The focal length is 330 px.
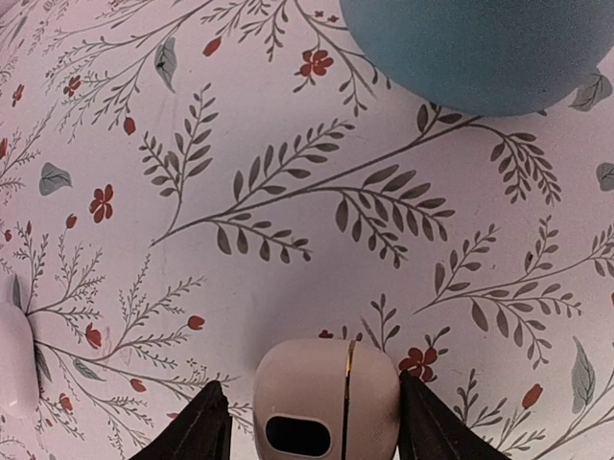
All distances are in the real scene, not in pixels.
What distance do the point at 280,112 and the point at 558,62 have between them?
0.092 meters

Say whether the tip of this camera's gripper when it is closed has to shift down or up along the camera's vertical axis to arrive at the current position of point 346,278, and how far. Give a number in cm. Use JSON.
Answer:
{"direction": "up", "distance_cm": 3.6}

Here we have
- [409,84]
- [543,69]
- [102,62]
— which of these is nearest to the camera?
[543,69]

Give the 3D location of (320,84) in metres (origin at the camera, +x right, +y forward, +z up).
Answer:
(0.005, 0.112, 0.052)

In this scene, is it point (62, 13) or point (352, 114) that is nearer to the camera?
point (352, 114)

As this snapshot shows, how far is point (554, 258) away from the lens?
0.091 meters

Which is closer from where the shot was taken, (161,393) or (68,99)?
(161,393)

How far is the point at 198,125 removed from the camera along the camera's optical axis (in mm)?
119

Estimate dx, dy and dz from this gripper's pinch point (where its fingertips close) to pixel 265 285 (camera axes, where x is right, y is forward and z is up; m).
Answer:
(-0.016, 0.015, 0.033)

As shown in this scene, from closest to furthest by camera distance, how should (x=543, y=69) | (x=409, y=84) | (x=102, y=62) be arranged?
1. (x=543, y=69)
2. (x=409, y=84)
3. (x=102, y=62)

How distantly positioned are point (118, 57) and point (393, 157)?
0.473ft

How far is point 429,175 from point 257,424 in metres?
0.093

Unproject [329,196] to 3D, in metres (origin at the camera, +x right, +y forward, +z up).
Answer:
(0.007, 0.107, 0.010)

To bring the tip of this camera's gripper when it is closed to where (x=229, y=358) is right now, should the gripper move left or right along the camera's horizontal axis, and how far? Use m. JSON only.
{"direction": "left", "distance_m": 0.029}

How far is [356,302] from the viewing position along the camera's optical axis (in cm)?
10.3

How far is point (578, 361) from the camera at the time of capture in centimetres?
8.5

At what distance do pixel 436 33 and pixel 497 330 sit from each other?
9.2 cm

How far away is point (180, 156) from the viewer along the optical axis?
0.119m

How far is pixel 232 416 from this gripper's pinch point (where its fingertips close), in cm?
3.7

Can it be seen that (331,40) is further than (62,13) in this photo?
No

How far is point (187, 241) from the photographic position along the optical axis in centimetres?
11.5

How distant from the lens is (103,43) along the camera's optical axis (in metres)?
0.137

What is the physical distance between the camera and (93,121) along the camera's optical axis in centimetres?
13.1

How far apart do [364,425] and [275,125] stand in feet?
0.329

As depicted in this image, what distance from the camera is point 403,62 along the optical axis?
0.283 feet

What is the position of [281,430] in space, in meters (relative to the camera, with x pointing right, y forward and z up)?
(-0.007, 0.077, -0.055)

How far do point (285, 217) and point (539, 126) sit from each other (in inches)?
3.93
